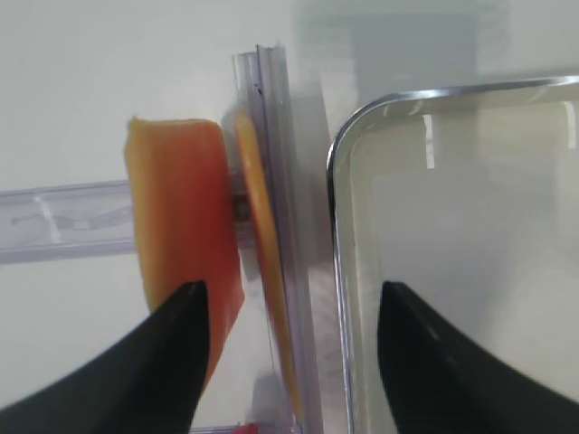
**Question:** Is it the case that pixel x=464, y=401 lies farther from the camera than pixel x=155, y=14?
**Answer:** no

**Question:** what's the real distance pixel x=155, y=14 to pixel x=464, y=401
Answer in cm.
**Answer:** 18.4

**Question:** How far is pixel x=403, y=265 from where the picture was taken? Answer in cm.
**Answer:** 21.1

